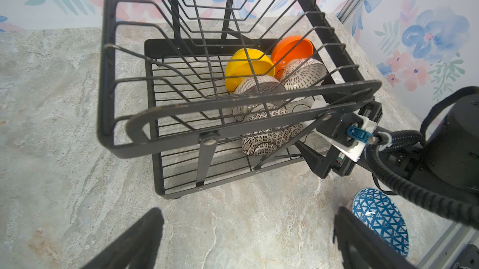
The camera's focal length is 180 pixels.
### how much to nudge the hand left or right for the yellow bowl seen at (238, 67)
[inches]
Left: 0.7 inches.

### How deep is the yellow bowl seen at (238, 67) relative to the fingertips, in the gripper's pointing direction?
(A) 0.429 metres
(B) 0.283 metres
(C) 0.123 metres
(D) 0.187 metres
(B)

